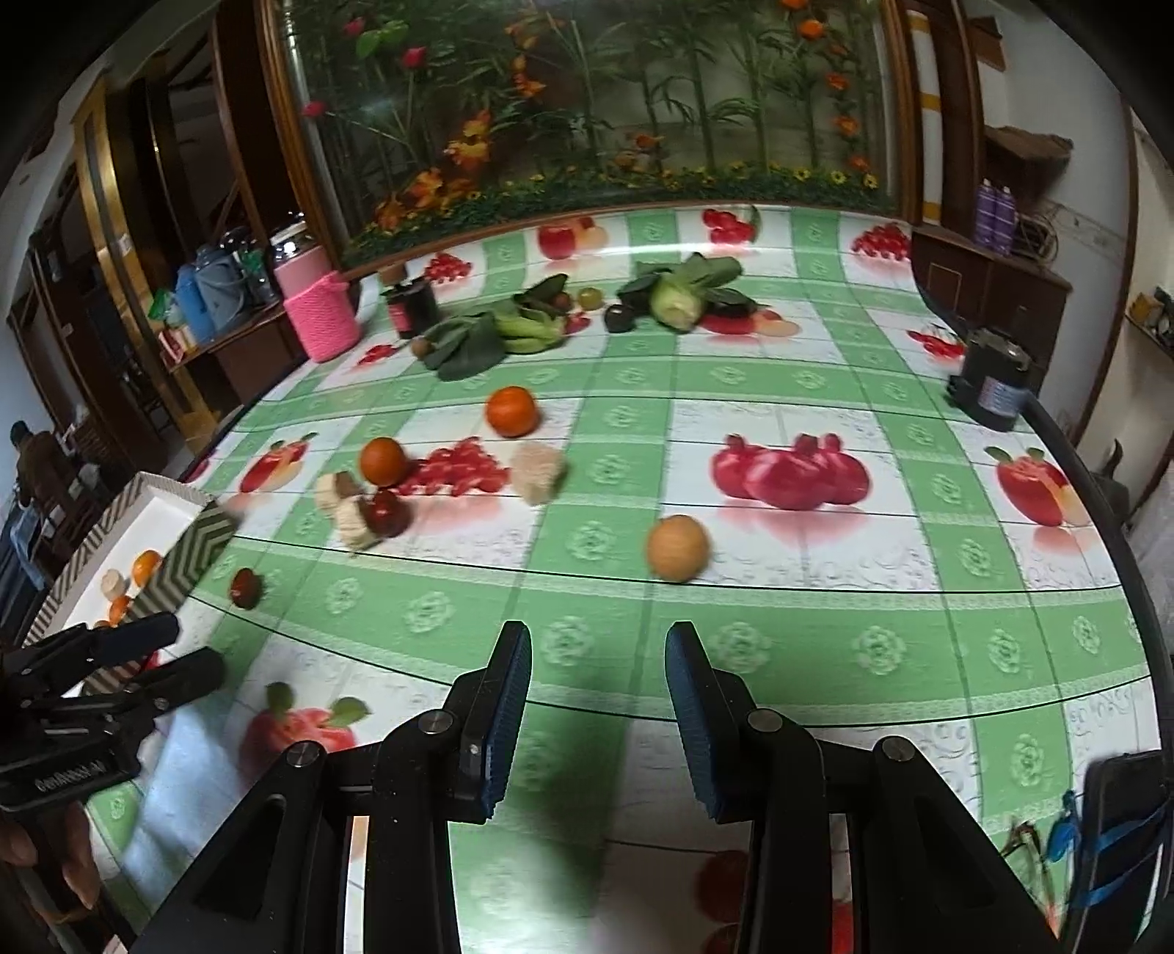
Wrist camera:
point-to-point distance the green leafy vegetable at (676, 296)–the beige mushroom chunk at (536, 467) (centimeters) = 21.6
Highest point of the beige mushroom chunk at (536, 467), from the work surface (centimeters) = 2.1
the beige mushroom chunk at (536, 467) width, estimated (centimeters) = 2.6
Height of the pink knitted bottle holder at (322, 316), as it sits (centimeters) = 9.6
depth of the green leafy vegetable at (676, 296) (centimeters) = 33.6
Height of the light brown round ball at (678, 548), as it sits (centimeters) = 2.3
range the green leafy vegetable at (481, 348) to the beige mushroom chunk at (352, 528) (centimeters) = 20.2
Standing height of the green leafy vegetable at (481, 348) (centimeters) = 3.7
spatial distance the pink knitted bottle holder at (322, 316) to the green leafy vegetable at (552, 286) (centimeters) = 29.5
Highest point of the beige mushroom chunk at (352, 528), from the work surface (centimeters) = 2.6
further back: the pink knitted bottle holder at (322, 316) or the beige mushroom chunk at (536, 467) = pink knitted bottle holder
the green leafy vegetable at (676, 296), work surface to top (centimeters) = 4.3
